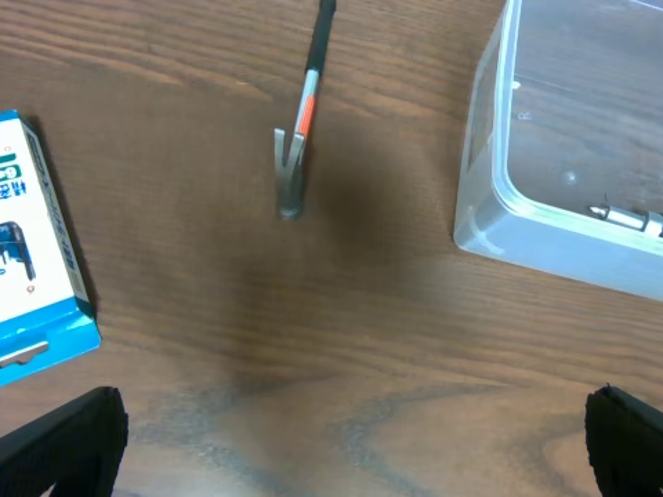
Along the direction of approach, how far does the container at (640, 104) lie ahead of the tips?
31.7 centimeters
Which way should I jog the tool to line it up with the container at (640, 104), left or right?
Right
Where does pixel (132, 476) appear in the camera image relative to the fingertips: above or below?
Below
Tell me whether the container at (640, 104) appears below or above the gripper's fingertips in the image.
Above
